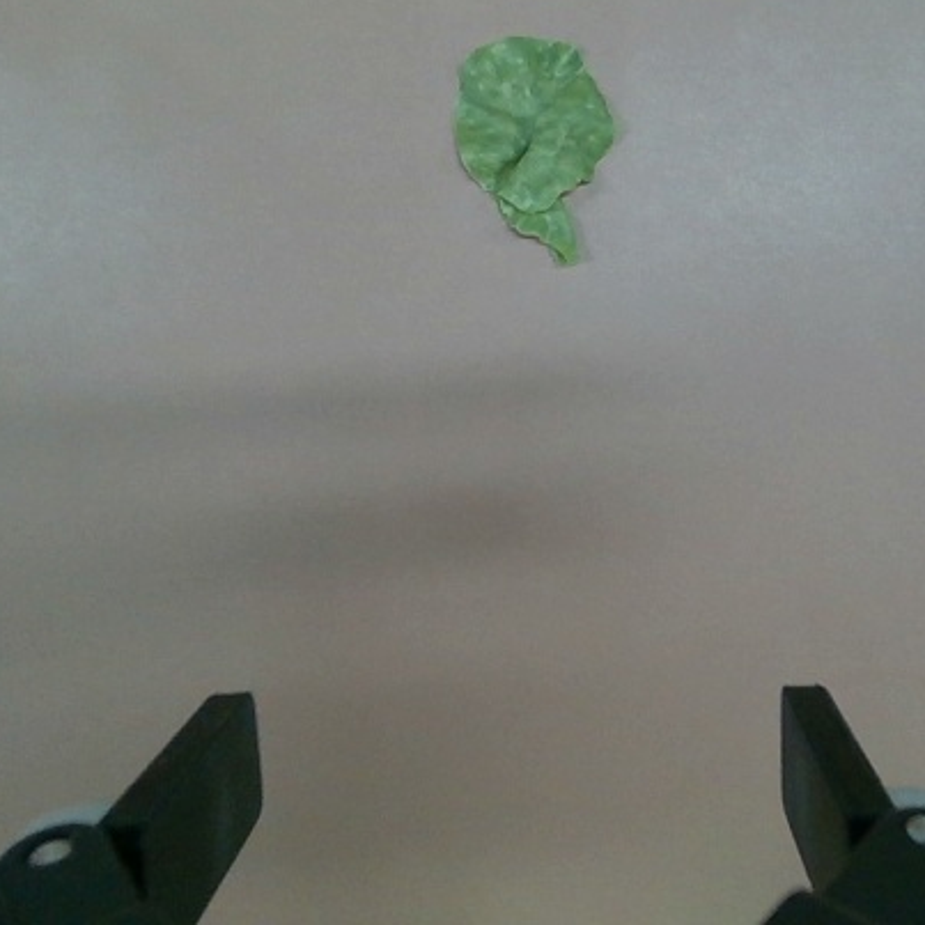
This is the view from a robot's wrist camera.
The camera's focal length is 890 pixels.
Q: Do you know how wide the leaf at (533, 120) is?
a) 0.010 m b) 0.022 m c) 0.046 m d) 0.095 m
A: d
